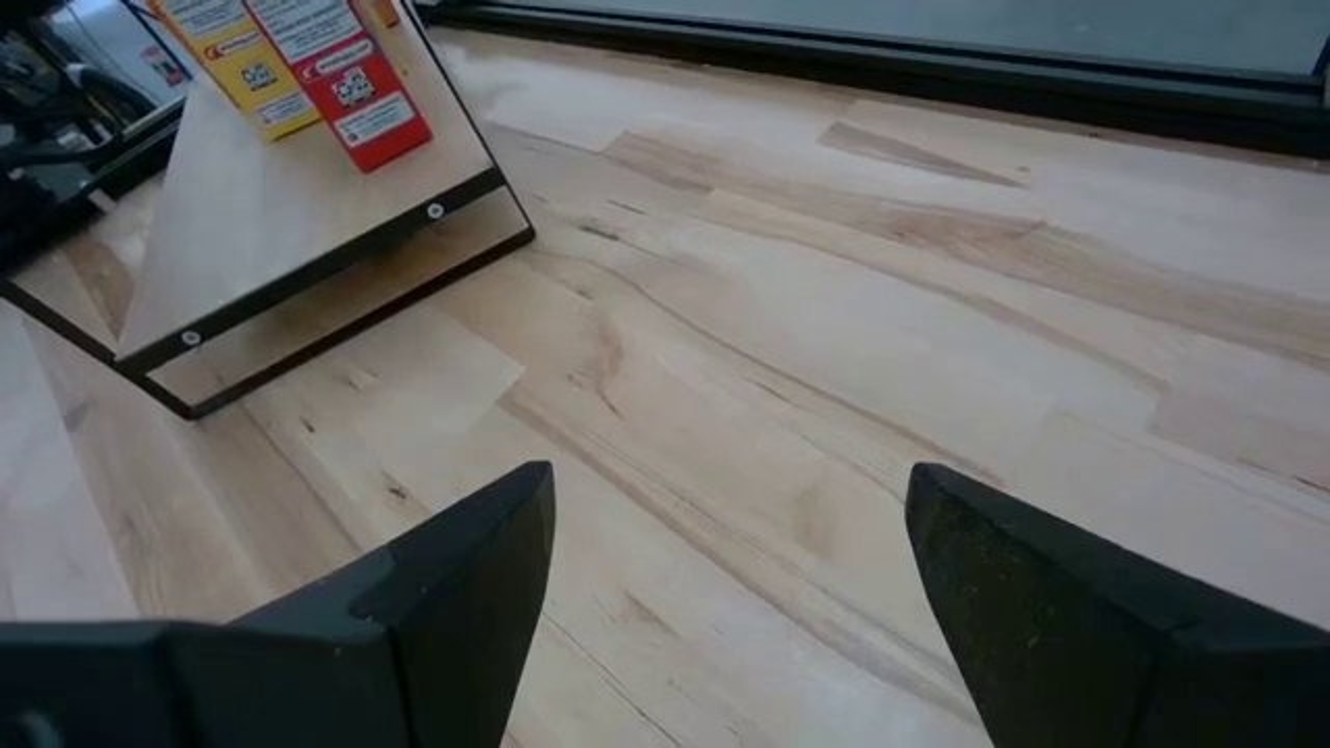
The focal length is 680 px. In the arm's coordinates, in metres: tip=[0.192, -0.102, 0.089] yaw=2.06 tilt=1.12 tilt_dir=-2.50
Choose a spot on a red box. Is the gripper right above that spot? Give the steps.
Red box: at (329, 50)
Where the gripper would land: (836, 696)
Error right in the image ≈ -0.184 m
Error up in the image ≈ 0.278 m
Image right, in the arm's axes = (cos(yaw), sin(yaw)) = (cos(2.06), sin(2.06)) = (-0.470, 0.883)
Image up, in the arm's axes = (-sin(yaw), cos(yaw)) = (-0.883, -0.470)
Move = error right · image right + error up · image up = -0.184 · (-0.470, 0.883) + 0.278 · (-0.883, -0.470) = (-0.159, -0.293) m
Goal = tip + move = (0.192, -0.102) + (-0.159, -0.293) = (0.033, -0.395) m
Length of the move = √((-0.159)² + (-0.293)²) = 0.333 m
Lined up (within 0.02 m)? 0.333 ≥ 0.02, so no
